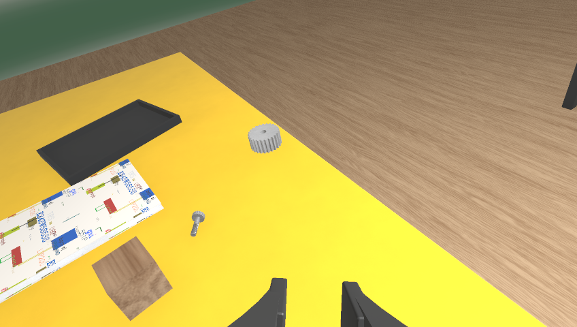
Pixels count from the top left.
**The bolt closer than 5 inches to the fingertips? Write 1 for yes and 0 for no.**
0

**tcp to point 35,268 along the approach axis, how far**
8.3 inches forward.

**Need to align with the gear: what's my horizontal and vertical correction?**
Move 2.0 inches to the left and 3.9 inches up.

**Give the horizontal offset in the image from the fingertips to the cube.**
Close to 5.8 inches to the left.

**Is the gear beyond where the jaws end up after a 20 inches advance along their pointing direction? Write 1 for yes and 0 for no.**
0

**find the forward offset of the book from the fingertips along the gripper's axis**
10.1 inches forward.

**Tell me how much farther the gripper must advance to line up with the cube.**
Still 5.5 inches.

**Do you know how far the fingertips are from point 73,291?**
I'd put it at 12.1 inches.

